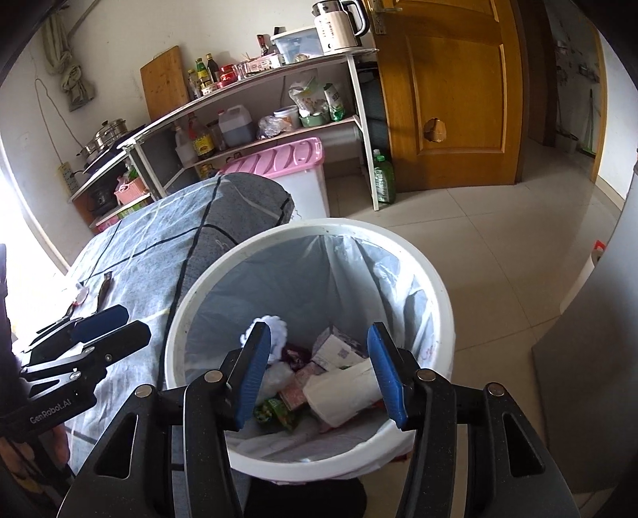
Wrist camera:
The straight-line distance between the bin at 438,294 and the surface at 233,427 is 15.7cm.
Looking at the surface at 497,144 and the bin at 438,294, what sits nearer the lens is the bin at 438,294.
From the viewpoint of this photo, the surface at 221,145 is 115.4cm away.
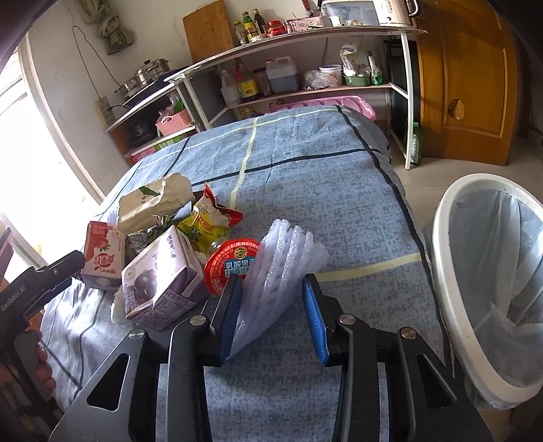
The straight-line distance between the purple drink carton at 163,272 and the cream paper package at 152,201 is 10.2cm.
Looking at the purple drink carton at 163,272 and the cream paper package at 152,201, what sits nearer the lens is the purple drink carton.
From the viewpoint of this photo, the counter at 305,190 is 19.8cm away.
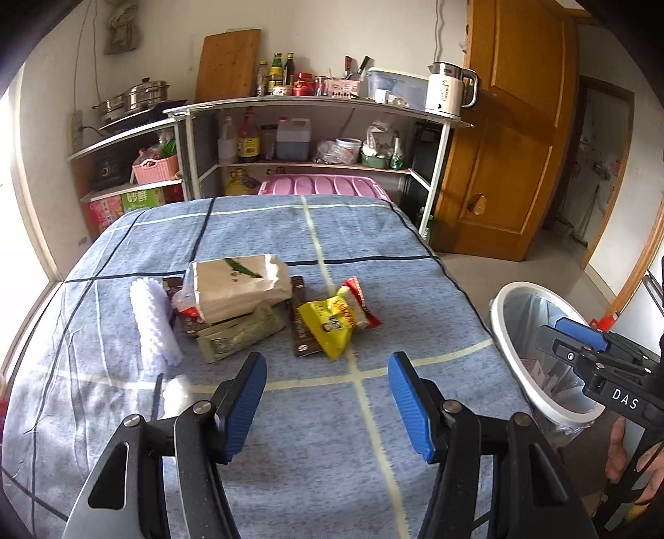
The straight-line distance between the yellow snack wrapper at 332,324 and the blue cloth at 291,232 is 19.2cm.
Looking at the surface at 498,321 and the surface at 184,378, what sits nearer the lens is the surface at 184,378.
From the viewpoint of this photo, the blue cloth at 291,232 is 35.8cm away.
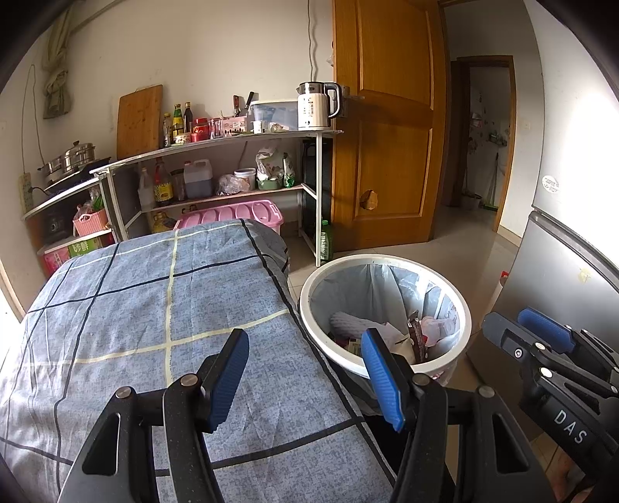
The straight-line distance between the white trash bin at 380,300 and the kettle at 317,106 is 86.5cm.
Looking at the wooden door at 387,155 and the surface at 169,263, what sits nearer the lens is the surface at 169,263.
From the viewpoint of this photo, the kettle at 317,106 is 83.8cm away.
